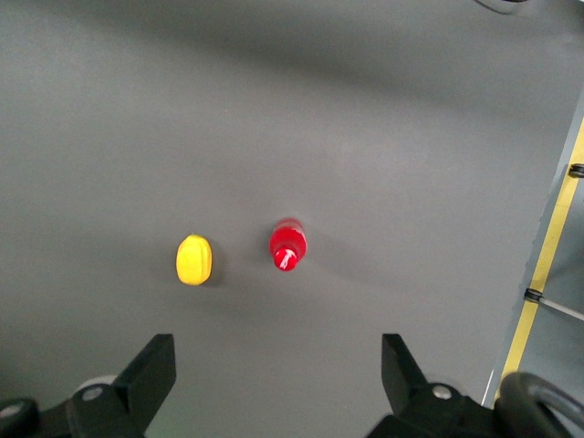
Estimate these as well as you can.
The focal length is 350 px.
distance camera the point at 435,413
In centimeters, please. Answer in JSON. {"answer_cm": 8.6}
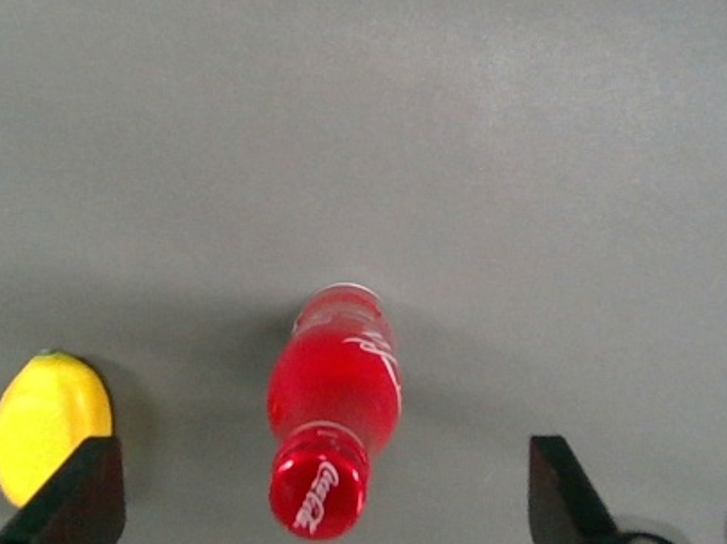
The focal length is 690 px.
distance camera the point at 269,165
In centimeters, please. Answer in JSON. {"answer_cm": 35.3}
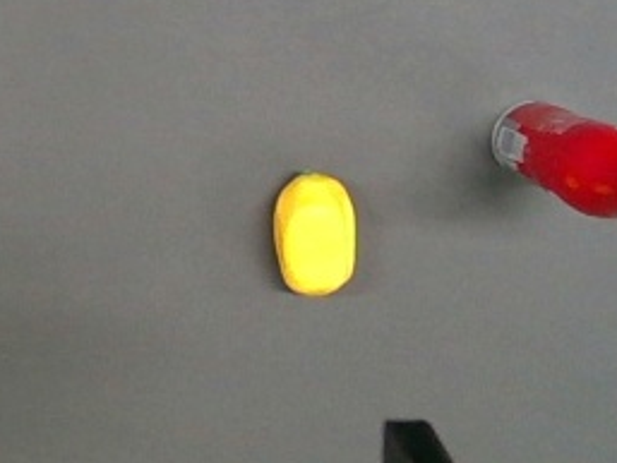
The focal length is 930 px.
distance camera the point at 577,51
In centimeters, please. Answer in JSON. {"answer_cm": 62.9}
